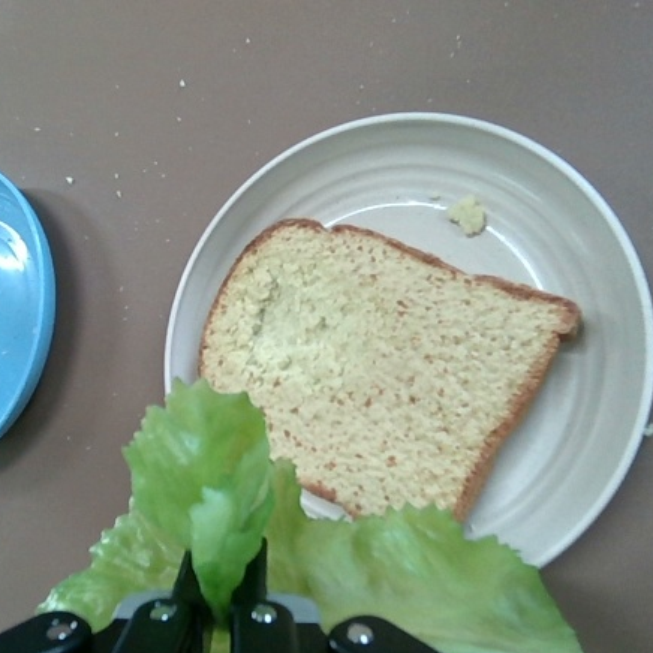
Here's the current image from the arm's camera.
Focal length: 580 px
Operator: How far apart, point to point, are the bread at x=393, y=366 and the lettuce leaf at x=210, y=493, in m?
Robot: approximately 0.118 m
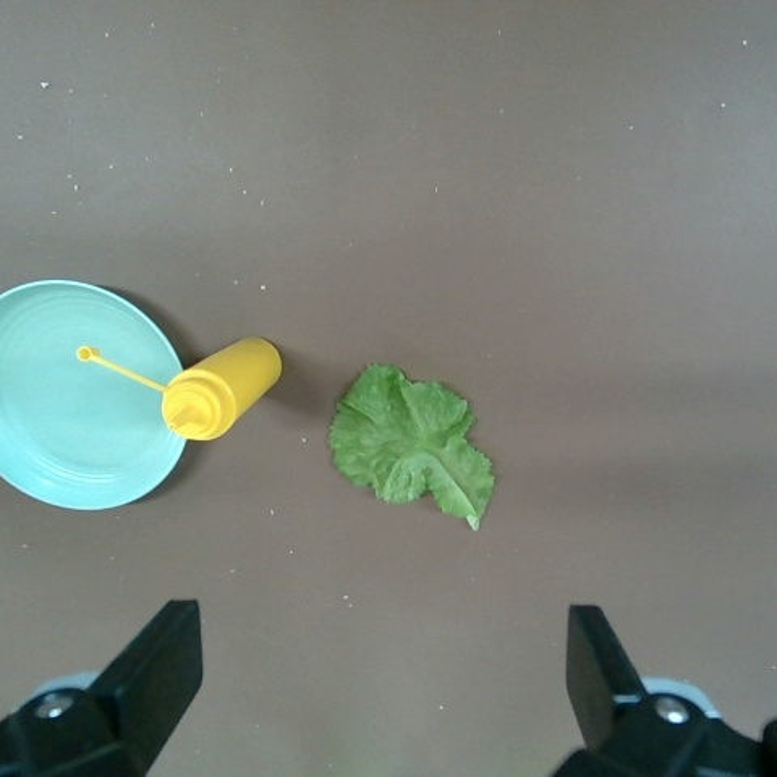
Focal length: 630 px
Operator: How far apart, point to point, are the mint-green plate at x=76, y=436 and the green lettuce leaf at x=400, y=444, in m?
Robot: approximately 0.287 m
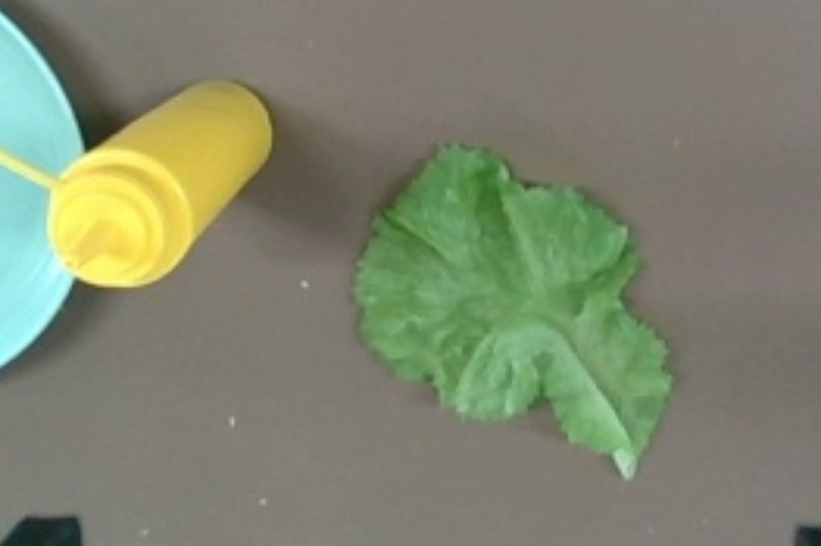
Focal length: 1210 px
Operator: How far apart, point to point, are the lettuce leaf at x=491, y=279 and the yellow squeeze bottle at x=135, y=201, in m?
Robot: approximately 0.190 m
